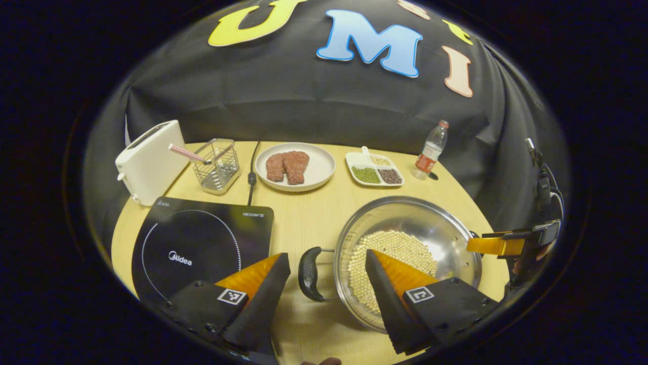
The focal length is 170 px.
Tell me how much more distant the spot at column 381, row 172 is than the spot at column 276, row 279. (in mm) approximately 357 millimeters
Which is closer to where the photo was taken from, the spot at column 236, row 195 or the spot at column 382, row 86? the spot at column 236, row 195
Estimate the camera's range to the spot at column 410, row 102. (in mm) approximately 438 millimeters
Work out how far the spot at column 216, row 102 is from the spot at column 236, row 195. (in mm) approximately 387 millimeters
